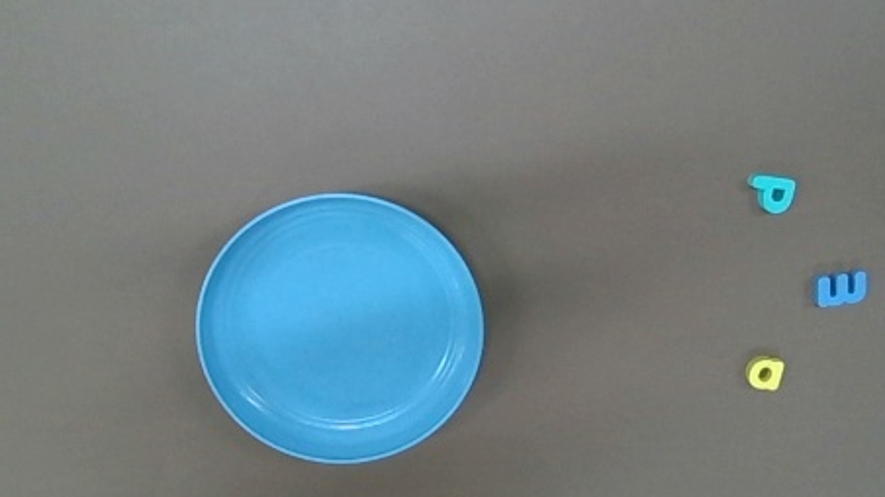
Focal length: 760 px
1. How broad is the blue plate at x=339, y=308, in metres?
0.197 metres
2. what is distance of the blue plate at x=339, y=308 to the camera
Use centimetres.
53.9 centimetres
